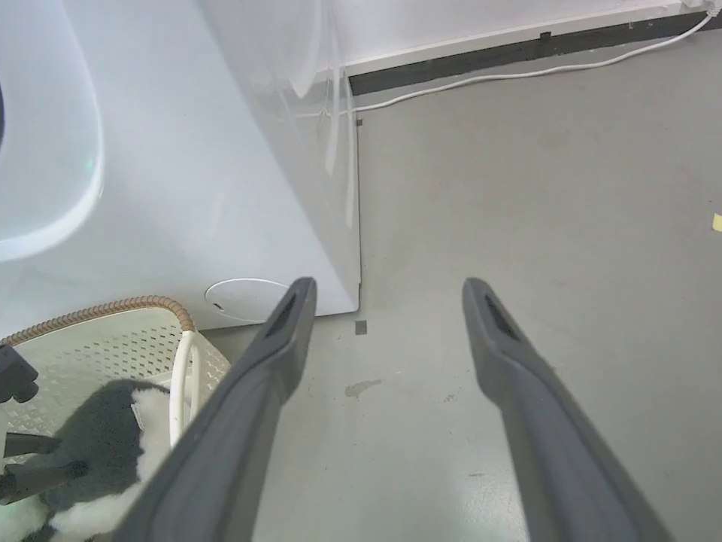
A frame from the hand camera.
**How far off is the surface at column 148, row 109 from the surface at column 84, row 172?**
Roughly 10.9 cm.

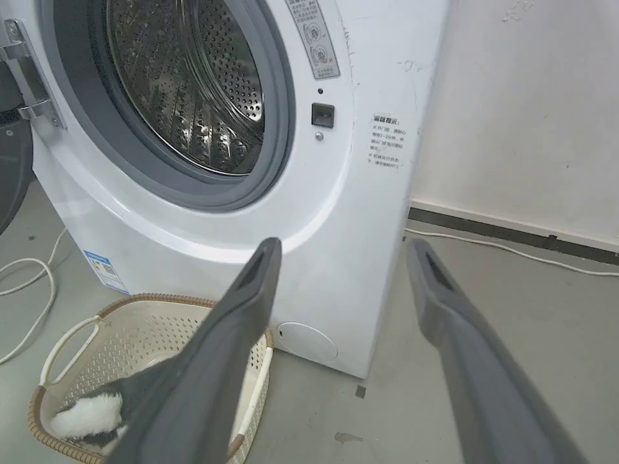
**How far off is the surface at column 89, row 241 from the surface at column 343, row 267?**
Roughly 52.8 cm.

